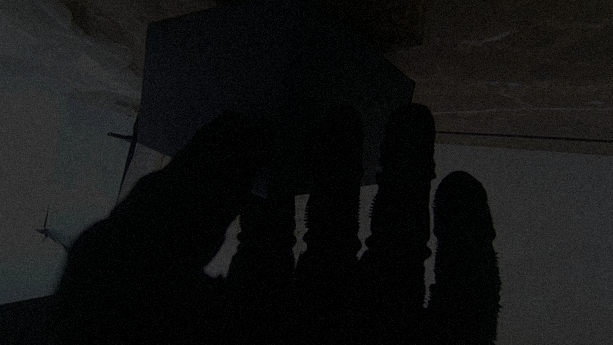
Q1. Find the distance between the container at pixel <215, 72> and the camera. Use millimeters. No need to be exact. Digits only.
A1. 119

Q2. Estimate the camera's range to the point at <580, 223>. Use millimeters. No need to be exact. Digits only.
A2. 322

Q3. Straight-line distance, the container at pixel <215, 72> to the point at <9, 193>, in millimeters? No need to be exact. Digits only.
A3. 2621

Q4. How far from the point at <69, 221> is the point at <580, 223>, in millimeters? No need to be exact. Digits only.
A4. 2540

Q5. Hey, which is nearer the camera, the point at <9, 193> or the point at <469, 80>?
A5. point at <469, 80>

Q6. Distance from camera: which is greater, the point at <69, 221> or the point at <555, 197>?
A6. point at <69, 221>

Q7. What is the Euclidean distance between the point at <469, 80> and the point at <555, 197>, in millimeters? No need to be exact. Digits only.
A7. 256

